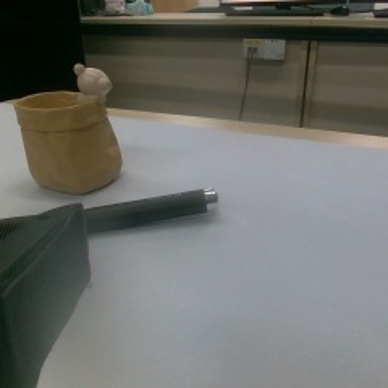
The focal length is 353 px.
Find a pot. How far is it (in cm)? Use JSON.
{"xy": [68, 141], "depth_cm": 29.1}
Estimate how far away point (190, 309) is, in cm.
19.8
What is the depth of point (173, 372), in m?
0.165
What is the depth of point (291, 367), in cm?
16.5
